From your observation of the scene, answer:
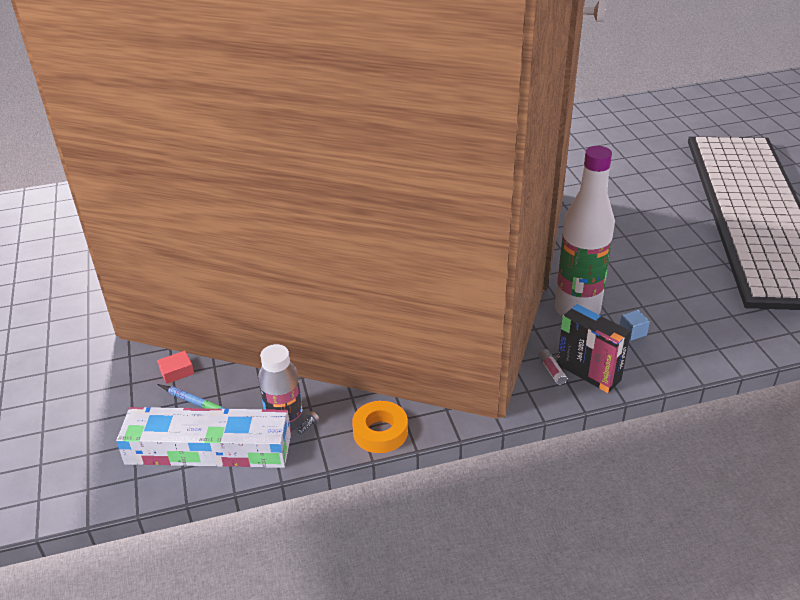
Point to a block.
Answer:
[175,367]

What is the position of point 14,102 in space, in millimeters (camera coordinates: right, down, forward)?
(-1391, -713, 3142)

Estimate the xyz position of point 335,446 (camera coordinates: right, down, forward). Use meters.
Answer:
(-0.072, 0.163, 0.970)

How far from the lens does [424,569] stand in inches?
63.60

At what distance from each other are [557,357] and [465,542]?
70.9 centimetres

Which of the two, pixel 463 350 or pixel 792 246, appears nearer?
pixel 463 350

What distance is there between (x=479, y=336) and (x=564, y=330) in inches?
5.69

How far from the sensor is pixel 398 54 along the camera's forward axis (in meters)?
0.750

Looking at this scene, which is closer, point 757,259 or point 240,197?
point 240,197

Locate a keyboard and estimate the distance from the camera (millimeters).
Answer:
[753, 217], 1262 millimeters

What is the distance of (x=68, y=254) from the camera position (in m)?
1.263

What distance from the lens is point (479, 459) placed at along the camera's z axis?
1.814m

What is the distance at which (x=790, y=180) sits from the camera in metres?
1.367

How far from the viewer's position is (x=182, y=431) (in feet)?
3.081

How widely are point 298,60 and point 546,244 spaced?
448 mm

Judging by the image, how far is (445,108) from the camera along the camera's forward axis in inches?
30.26

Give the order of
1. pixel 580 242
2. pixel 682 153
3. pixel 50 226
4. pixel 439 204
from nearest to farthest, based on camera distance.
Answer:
1. pixel 439 204
2. pixel 580 242
3. pixel 50 226
4. pixel 682 153

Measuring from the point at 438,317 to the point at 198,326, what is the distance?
12.35 inches

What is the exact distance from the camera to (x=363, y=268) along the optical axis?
36.04 inches
